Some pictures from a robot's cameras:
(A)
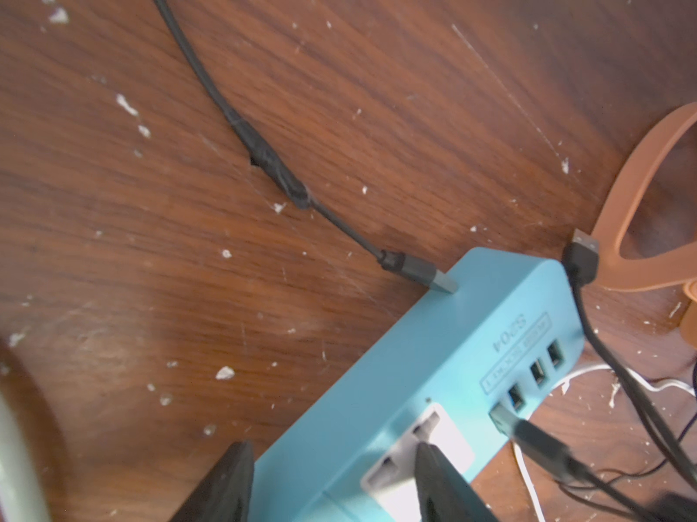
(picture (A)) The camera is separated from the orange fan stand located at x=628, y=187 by 168 millimetres.
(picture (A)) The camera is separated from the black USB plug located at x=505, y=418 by 103 millimetres.
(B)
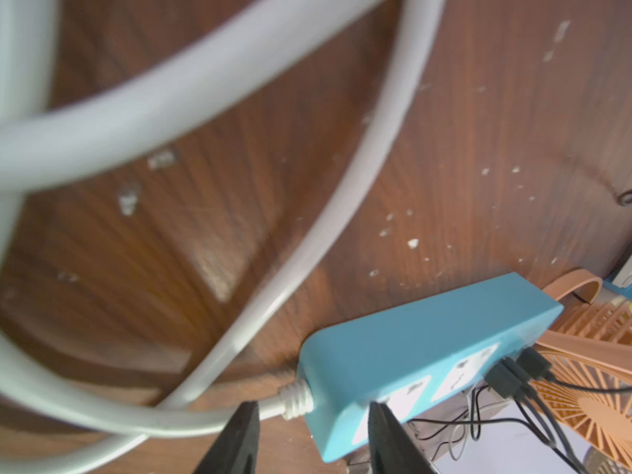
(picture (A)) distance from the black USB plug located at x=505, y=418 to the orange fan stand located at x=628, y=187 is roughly 145 millimetres
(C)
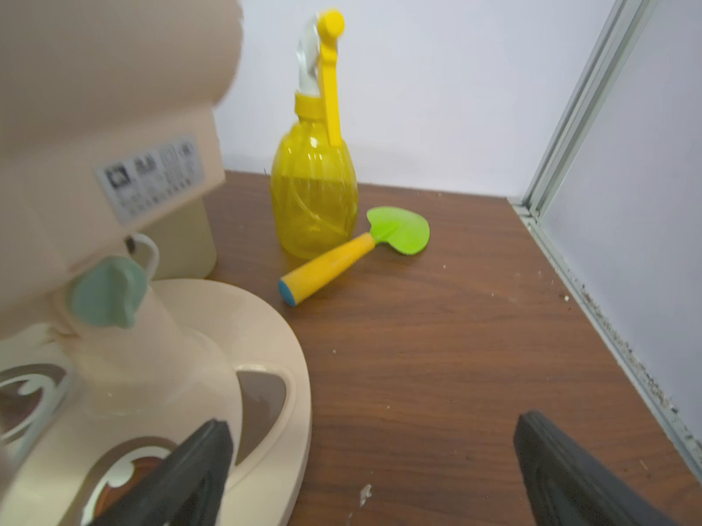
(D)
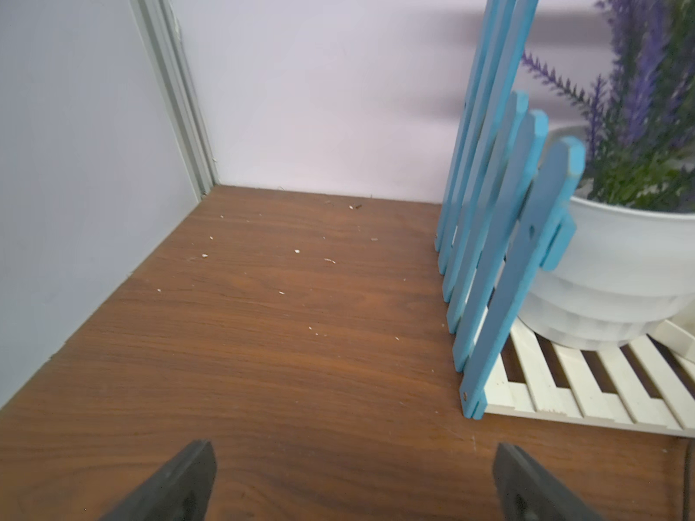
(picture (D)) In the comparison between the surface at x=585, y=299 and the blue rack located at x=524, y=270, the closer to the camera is the blue rack located at x=524, y=270.
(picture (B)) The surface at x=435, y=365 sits 110 millimetres from the camera.
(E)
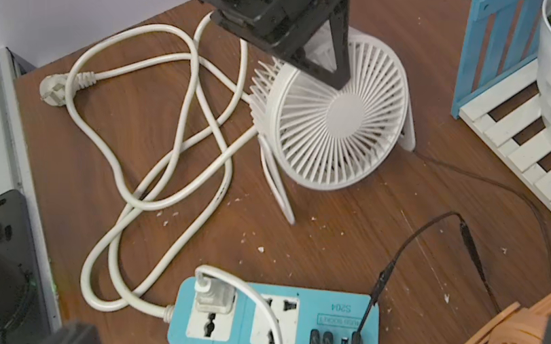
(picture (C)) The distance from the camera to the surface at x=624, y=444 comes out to 210 millimetres.
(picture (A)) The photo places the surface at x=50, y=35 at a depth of 67 millimetres.
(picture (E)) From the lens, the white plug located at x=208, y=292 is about 373 millimetres away.
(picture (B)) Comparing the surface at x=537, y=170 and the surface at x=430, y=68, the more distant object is the surface at x=537, y=170.
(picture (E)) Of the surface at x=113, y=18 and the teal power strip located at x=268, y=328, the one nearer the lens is the teal power strip located at x=268, y=328.
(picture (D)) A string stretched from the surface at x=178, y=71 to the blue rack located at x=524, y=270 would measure 487 millimetres.
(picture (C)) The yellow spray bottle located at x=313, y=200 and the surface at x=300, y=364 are 139 millimetres apart.
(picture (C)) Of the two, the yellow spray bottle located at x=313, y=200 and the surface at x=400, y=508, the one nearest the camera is the surface at x=400, y=508.
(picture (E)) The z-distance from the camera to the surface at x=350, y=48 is 343 millimetres.
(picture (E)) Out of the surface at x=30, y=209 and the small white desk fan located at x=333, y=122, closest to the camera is the small white desk fan located at x=333, y=122.
